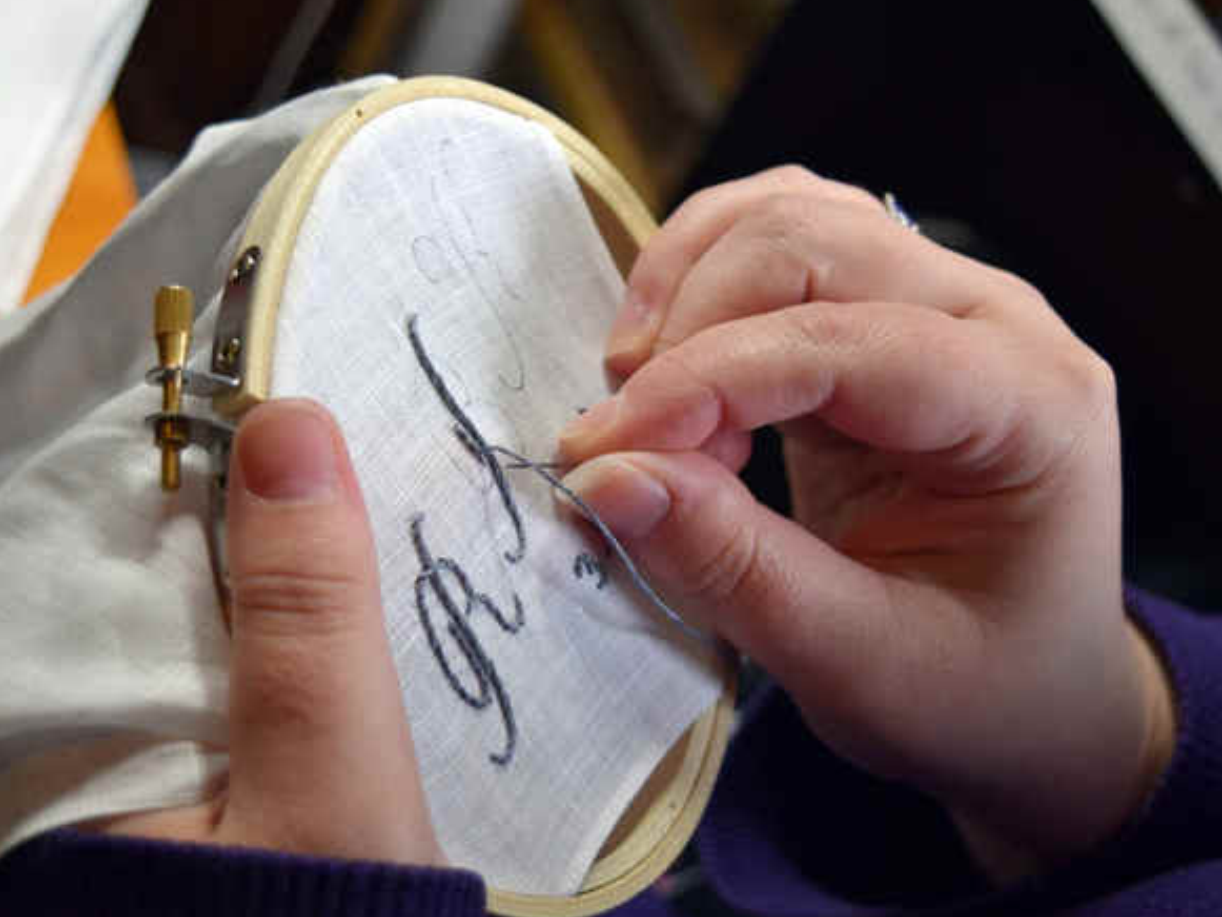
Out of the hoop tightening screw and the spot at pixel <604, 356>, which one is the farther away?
The spot at pixel <604, 356>.
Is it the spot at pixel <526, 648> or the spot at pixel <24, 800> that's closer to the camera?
The spot at pixel <24, 800>.
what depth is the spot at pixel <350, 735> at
16.5 centimeters.
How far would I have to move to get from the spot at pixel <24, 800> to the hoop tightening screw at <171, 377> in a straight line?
5.7 centimeters.
